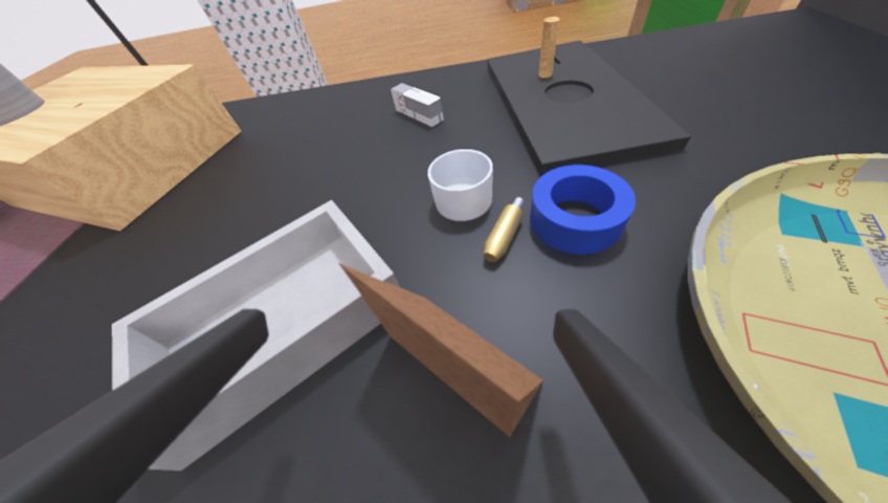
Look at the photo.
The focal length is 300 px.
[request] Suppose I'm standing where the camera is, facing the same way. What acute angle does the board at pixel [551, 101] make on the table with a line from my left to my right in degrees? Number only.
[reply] 84
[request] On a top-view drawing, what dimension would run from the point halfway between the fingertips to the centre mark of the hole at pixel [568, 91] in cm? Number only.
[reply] 23.8
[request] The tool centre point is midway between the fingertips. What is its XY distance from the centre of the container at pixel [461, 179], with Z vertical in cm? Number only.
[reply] 10.9
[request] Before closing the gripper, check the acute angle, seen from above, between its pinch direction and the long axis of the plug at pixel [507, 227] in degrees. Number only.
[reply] 62
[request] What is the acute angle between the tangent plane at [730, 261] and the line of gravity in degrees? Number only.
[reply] 69
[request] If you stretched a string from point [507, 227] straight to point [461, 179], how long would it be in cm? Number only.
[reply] 5.8
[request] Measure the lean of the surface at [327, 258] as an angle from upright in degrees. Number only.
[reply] 90
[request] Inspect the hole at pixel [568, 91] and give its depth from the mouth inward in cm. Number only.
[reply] 0.3
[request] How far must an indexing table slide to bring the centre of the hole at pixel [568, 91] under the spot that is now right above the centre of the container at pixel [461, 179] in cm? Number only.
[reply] 13.9
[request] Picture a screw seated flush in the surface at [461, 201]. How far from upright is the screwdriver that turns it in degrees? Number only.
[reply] 89
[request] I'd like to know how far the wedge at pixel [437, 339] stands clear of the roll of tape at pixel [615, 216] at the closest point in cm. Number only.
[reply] 6.5
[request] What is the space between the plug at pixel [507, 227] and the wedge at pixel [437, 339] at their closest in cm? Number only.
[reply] 3.6
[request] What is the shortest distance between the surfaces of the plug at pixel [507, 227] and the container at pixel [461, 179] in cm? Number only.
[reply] 1.2
